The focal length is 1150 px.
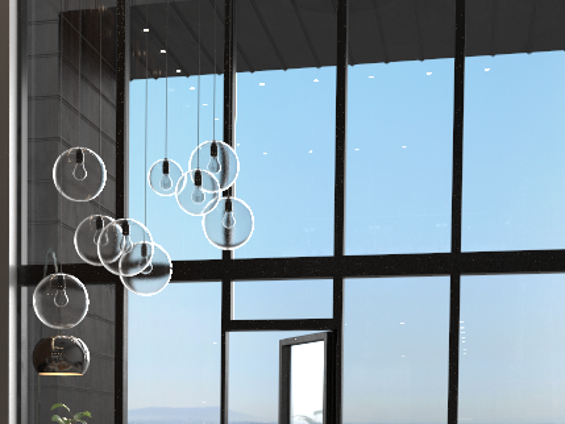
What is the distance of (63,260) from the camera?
9.32 metres

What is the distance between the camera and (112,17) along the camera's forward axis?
962cm

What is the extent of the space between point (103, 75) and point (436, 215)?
2855 millimetres

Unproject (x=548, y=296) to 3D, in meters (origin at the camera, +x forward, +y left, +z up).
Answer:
(8.66, -1.93, -0.63)

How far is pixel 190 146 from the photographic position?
30.6 feet

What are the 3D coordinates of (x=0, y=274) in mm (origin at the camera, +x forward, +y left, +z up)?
(9106, 2215, -467)

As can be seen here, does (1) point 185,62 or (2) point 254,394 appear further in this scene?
(2) point 254,394

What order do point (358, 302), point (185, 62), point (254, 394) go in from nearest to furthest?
point (358, 302)
point (185, 62)
point (254, 394)

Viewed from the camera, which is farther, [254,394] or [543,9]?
[254,394]

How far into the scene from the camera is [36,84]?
9.63 m

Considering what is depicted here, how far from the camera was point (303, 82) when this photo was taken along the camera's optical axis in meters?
9.26

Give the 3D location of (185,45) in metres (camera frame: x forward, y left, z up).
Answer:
(9.48, 0.77, 1.25)

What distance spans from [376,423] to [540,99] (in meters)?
2.61

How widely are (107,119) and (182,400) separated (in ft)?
7.57

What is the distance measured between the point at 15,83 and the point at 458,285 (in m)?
3.83

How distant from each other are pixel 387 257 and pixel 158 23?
2.60m

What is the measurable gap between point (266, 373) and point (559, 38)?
1836cm

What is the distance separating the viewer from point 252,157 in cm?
922

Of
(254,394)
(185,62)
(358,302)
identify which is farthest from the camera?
(254,394)

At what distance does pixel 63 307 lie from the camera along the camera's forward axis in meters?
4.86

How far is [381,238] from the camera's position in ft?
29.3

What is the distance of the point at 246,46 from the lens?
939 centimetres

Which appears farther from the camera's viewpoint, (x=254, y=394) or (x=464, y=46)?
(x=254, y=394)
